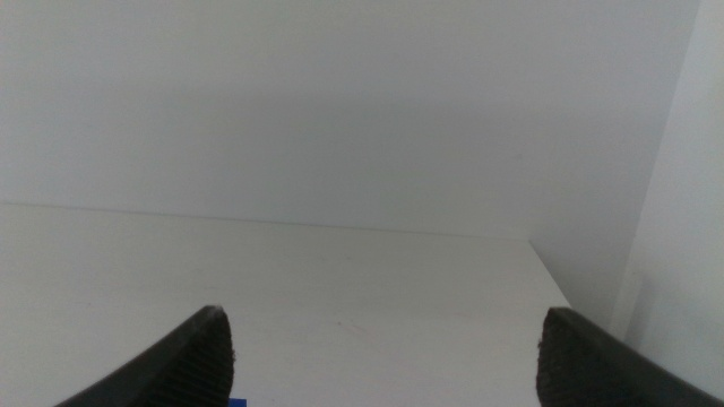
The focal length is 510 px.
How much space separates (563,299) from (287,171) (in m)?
0.353

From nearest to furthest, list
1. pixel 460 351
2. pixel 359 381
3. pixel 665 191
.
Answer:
pixel 359 381 → pixel 460 351 → pixel 665 191

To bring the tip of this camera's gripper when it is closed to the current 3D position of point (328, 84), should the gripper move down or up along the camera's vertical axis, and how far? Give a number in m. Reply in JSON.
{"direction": "up", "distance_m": 0.177}

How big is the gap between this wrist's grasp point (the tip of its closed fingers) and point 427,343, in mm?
345

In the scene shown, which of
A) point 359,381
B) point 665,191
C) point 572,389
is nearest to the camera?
point 572,389

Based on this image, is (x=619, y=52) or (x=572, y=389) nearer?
(x=572, y=389)

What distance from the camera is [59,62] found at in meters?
0.611

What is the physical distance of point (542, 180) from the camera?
64.1 centimetres

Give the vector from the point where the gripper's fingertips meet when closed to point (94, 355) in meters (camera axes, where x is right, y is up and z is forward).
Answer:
(-0.212, -0.086, 0.286)

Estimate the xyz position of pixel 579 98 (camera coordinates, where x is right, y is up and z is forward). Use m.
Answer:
(0.265, 0.126, 0.604)

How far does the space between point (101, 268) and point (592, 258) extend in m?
0.594

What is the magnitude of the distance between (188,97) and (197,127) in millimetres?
37

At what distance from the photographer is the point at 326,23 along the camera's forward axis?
1.911ft

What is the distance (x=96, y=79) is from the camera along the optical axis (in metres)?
0.617

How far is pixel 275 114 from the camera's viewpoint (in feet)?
2.043

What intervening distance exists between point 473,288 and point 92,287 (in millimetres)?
385

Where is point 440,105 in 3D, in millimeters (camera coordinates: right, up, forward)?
(103, 120, 611)

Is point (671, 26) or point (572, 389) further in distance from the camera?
point (671, 26)

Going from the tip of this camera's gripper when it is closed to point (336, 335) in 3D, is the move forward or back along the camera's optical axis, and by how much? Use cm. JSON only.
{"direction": "forward", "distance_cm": 33.2}

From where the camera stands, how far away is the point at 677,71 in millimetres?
591

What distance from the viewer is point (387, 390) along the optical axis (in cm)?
38.9

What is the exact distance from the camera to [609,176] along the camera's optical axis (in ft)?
2.091

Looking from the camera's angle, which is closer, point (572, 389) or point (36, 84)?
point (572, 389)

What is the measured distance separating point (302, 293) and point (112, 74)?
1.165ft

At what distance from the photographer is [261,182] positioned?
0.656m

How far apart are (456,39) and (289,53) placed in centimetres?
19.3

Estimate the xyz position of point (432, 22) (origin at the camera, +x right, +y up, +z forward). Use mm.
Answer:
(88, 208, 578)
